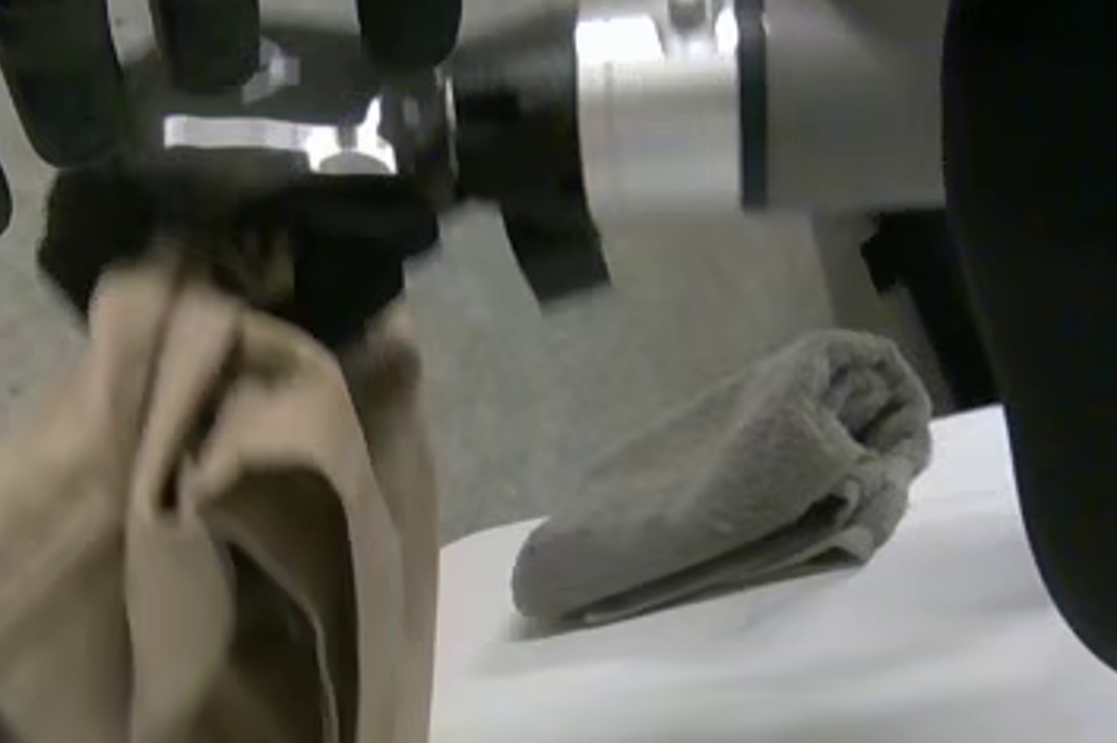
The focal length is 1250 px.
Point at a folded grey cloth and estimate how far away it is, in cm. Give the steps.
Location: (742, 475)
Opposite edges: (672, 419), (769, 582)
Size in pixels = sqrt((769 - 672)**2 + (582 - 419)**2) = 190 px
Real size ~ 9.8 cm
Depth = focal length * real size / size in pixels = 1250 * 9.8 / 190 = 64.5 cm
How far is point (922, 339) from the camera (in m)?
1.942
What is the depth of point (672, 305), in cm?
138.7
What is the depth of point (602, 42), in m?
0.339
